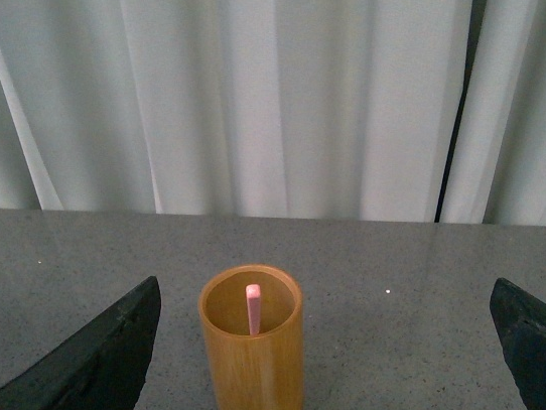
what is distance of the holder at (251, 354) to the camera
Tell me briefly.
Estimated at 283 millimeters.

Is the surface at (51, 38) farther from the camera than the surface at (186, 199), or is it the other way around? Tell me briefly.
I'd go with the surface at (186, 199).

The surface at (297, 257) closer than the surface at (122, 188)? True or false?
true

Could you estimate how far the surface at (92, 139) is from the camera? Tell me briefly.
Roughly 632 millimeters from the viewpoint.

